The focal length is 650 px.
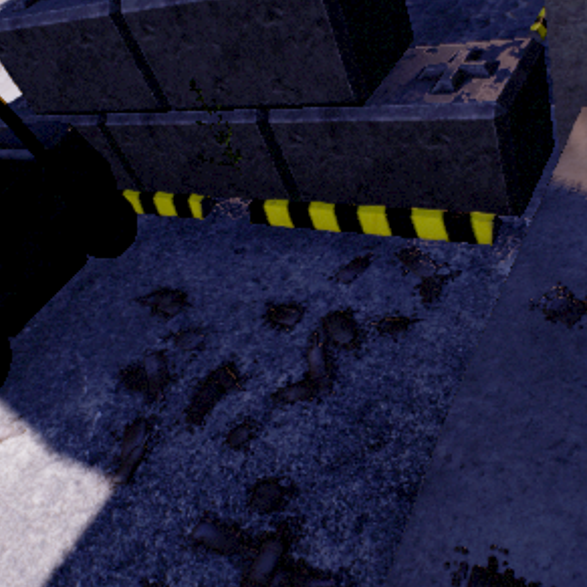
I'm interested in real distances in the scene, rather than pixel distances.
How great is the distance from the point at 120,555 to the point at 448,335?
2.30 m

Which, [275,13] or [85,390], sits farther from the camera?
[85,390]

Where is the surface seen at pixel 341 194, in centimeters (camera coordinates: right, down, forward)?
(42, -82, 535)

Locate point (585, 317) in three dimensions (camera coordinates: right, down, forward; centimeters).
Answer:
(152, 13, 323)

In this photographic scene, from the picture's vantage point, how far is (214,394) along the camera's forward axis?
437cm

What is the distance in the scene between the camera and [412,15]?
9607mm

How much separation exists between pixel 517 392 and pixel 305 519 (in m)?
1.31

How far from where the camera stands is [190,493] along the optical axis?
12.7 feet

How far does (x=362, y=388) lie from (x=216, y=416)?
0.97m

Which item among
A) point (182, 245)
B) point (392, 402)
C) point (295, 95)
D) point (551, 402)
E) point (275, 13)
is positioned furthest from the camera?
point (182, 245)

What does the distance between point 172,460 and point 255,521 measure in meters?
0.78

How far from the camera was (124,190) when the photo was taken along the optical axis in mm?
6697

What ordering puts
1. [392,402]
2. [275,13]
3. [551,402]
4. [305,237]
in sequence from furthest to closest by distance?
[305,237], [275,13], [392,402], [551,402]

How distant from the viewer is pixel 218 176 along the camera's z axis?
6035 millimetres

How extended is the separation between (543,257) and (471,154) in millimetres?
1080

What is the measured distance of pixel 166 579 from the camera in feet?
11.5

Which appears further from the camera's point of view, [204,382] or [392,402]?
[204,382]

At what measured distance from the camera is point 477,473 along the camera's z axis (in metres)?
2.89

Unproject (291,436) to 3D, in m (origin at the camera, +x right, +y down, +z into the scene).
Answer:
(0.00, 0.85, 3.88)

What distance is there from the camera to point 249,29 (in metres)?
4.59

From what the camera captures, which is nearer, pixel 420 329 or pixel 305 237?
pixel 420 329

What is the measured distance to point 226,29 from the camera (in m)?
4.70

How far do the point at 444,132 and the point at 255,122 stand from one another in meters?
1.64
